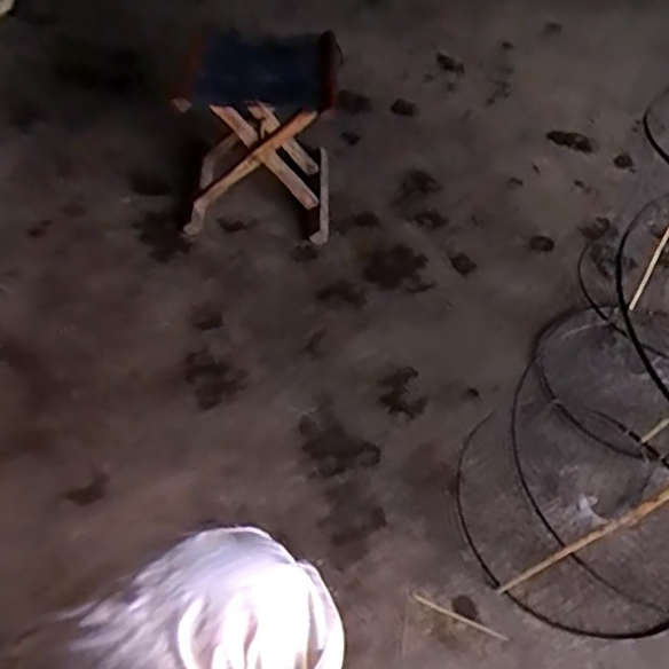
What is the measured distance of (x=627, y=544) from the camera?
87.8 cm

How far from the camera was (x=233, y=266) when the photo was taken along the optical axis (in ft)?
3.901

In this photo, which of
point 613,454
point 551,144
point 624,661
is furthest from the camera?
point 551,144

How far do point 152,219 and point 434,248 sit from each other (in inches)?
21.01

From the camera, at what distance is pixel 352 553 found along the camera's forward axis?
2.827 ft

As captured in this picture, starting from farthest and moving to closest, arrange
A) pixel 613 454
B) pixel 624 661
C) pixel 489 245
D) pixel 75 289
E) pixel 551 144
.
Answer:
1. pixel 551 144
2. pixel 489 245
3. pixel 75 289
4. pixel 613 454
5. pixel 624 661

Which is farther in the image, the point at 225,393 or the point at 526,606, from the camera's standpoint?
the point at 225,393

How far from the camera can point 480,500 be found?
2.977 ft

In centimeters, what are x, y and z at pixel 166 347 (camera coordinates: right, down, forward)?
(-26.1, 2.1, 106.4)

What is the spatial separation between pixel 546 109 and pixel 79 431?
141.6 cm

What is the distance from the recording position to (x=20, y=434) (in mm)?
937

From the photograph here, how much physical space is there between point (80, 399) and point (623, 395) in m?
0.814

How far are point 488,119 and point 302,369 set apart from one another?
3.148 feet

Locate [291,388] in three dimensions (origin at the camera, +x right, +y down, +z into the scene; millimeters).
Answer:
(-64, 81, 1021)

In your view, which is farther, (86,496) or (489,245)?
(489,245)

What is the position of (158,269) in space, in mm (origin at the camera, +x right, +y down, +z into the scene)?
(-311, -115, 1209)

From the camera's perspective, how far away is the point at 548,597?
82.0cm

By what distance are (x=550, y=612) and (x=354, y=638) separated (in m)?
0.239

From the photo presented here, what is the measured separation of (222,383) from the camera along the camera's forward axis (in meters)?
1.014

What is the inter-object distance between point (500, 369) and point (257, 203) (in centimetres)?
54.6

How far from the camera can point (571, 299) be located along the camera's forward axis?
1215mm

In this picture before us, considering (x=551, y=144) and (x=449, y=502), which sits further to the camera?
(x=551, y=144)

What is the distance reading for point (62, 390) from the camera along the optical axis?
1004mm
